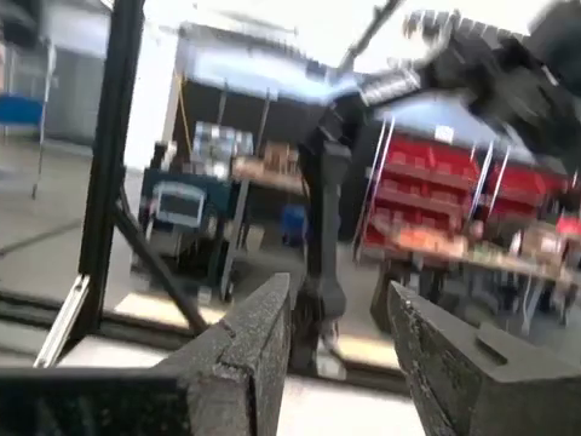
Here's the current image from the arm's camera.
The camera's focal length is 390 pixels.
how far is the spot at pixel x=334, y=239 from the spot at pixel x=389, y=183 in real life
Report lengths in cm. Just the number. 359.9
What's the as-the-crow-flies distance from the spot at pixel x=398, y=378 to the spot at pixel x=287, y=168 in cm? Just the number. 249.6
Tell me how far it is between the spot at pixel x=19, y=156 and the spot at pixel x=105, y=230. Report lengths in cm. Just the number. 470.5
